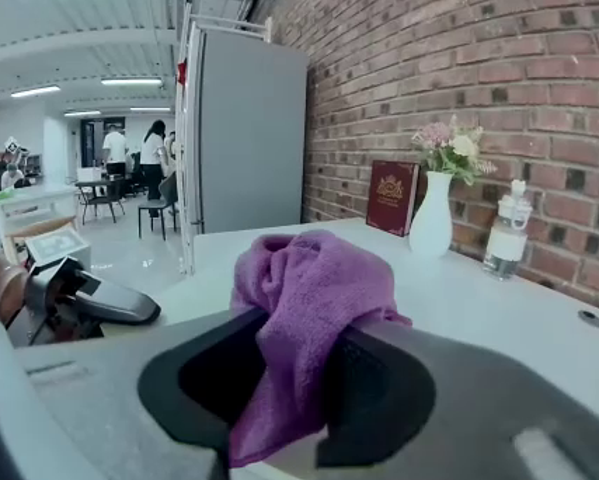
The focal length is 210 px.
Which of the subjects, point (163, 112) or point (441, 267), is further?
point (163, 112)

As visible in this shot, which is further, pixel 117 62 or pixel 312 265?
pixel 117 62

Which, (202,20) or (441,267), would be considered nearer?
(441,267)

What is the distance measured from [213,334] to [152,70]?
16.488 ft

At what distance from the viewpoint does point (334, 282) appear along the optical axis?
0.314ft

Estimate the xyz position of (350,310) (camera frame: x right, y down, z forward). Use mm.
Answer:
(21, 30, 88)

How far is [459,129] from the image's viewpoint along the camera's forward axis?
1.137 feet

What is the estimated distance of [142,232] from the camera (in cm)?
241.7

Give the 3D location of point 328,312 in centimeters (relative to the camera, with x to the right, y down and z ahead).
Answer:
(1.2, 3.0, 8.7)

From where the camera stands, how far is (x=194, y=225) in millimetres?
840

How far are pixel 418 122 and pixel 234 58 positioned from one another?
2.505 ft

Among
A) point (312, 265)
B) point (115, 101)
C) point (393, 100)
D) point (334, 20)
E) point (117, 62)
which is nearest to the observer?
point (312, 265)

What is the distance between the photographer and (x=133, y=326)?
0.16 metres

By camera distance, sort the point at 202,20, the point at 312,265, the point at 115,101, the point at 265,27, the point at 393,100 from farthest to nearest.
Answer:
the point at 115,101, the point at 265,27, the point at 202,20, the point at 393,100, the point at 312,265

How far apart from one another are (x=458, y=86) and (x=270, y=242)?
64.3cm

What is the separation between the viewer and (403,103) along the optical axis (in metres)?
0.55

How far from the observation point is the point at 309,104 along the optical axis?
3.192ft

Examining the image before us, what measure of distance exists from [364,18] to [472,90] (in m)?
0.55

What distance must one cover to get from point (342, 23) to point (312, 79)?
1.060 ft

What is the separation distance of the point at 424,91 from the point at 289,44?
1.07m

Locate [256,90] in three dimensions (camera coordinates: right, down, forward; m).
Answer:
(-0.186, -0.637, 0.756)

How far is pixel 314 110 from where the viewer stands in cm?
93.9

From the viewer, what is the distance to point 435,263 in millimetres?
457
